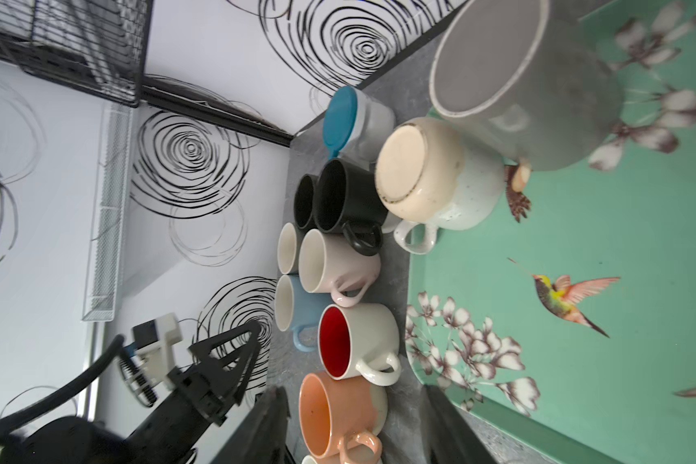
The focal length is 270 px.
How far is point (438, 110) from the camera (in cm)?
18.6
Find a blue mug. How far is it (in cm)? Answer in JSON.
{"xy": [300, 306], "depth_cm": 40.6}
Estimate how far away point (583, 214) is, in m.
0.205
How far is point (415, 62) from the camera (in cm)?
38.5
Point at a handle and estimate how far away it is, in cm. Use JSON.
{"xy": [384, 379], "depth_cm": 30.1}
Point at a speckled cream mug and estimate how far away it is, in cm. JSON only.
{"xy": [438, 174], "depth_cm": 21.8}
